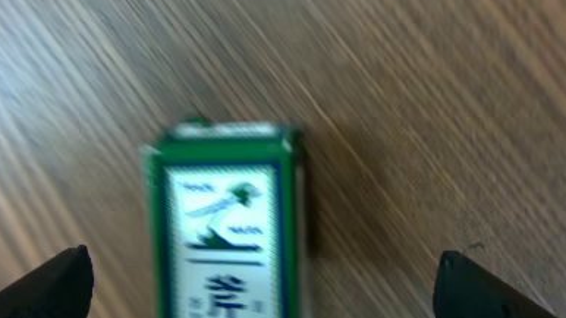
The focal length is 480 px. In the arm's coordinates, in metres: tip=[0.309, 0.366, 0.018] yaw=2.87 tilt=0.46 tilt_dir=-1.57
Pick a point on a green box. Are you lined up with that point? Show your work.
Green box: pixel (223, 167)
Going straight down, the gripper lands at: (263, 268)
Gap right in the image ≈ -0.009 m
Gap up in the image ≈ 0.020 m
Image right, in the arm's axes = (cos(yaw), sin(yaw)) = (cos(2.87), sin(2.87)) = (-0.963, 0.268)
Image up, in the arm's axes = (-sin(yaw), cos(yaw)) = (-0.268, -0.963)
Move = gap right × image right + gap up × image up = -0.009 × (-0.963, 0.268) + 0.020 × (-0.268, -0.963) = (0.003, -0.022) m
Target = tip + move = (0.309, 0.366) + (0.003, -0.022) = (0.312, 0.344) m
Distance to move = √(0.003² + (-0.022)²) = 0.022 m
Lined up (within 0.02 m)? 0.022 ≥ 0.02, so no
